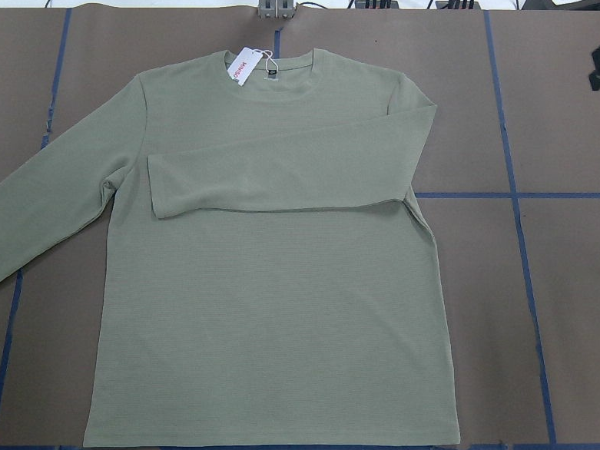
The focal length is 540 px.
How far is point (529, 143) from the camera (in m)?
0.937
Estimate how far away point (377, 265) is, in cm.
85.2
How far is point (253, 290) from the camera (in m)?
0.840
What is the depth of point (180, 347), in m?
0.806
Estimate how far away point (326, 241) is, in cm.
86.9
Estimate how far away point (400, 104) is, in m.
0.947
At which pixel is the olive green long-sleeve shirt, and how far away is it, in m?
(319, 205), 0.888 m
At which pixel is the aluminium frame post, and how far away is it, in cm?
(276, 1), 99.0 cm
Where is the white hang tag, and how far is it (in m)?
(246, 62), 0.984 m
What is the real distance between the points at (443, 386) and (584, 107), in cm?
58.6
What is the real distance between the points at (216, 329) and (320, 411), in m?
0.196
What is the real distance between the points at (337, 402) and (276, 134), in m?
0.462
